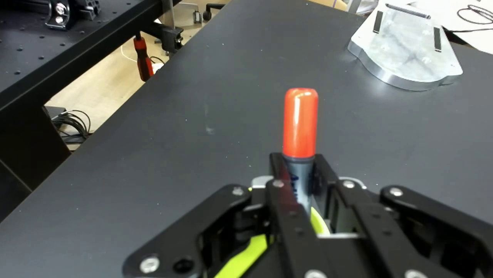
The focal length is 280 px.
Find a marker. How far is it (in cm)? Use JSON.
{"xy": [300, 148], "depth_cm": 15.7}
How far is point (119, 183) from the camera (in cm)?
30.0
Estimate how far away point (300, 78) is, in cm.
44.5
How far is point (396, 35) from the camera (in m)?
0.52
